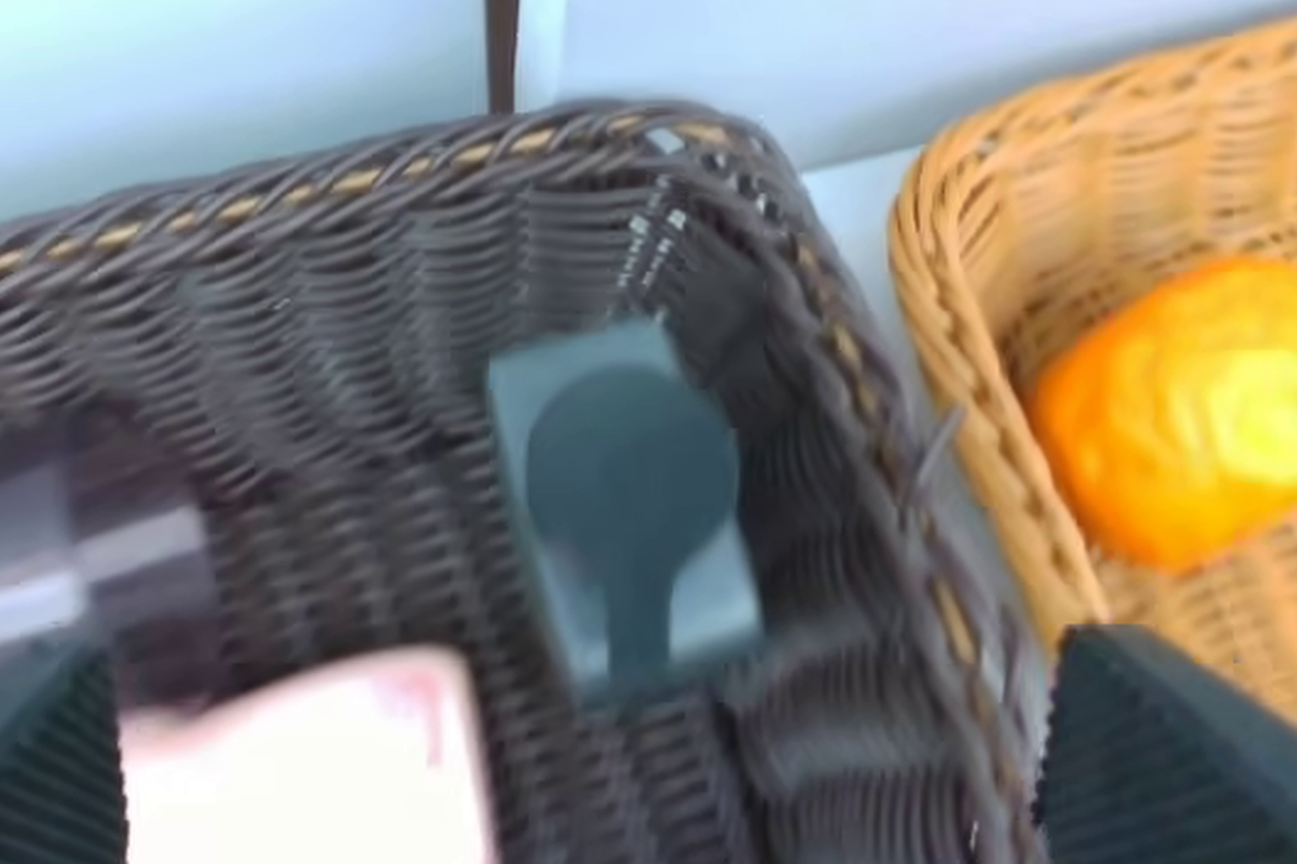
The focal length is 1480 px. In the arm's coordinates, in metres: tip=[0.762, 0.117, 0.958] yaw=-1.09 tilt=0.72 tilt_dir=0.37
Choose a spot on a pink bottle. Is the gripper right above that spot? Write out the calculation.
Pink bottle: at (324, 774)
Going straight down, the gripper lands at: (472, 753)
Gap right in the image ~ -0.029 m
Gap up in the image ~ -0.003 m
Image right, in the arm's axes = (cos(yaw), sin(yaw)) = (cos(-1.09), sin(-1.09)) = (0.462, -0.887)
Image up, in the arm's axes = (-sin(yaw), cos(yaw)) = (0.887, 0.462)
Move = gap right * image right + gap up * image up = -0.029 * (0.462, -0.887) + (-0.003) * (0.887, 0.462) = (-0.016, 0.024) m
New position = tip + move = (0.762, 0.117) + (-0.016, 0.024) = (0.746, 0.141) m
Distance to move = sqrt((-0.016)**2 + 0.024**2) = 0.029 m
Lined up (within 0.02 m)? 0.029 >= 0.02, so no
